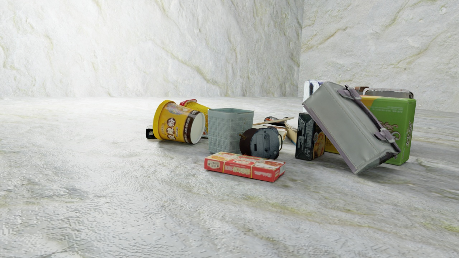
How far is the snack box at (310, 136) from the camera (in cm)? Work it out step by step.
Opposite edges: (308, 113), (304, 160)
True size: about 11.8 cm
Apparent size = sqrt((308 - 304)^2 + (160 - 113)^2) = 47 px
Focal length: about 330 px
Depth = focal length * true size / apparent size = 330 * 11.8 / 47 = 82.9 cm
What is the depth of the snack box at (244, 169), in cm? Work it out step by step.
Opposite edges: (204, 159), (284, 173)
True size: about 16.6 cm
Apparent size = sqrt((284 - 204)^2 + (173 - 159)^2) = 81 px
Depth = focal length * true size / apparent size = 330 * 16.6 / 81 = 67.6 cm
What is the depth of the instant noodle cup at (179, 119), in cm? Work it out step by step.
Opposite edges: (154, 117), (204, 129)
True size: about 14.8 cm
Apparent size = sqrt((204 - 154)^2 + (129 - 117)^2) = 51 px
Depth = focal length * true size / apparent size = 330 * 14.8 / 51 = 95.8 cm
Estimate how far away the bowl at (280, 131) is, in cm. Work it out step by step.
Opposite edges: (253, 124), (284, 140)
True size: about 9.2 cm
Apparent size = sqrt((284 - 253)^2 + (140 - 124)^2) = 35 px
Depth = focal length * true size / apparent size = 330 * 9.2 / 35 = 86.7 cm
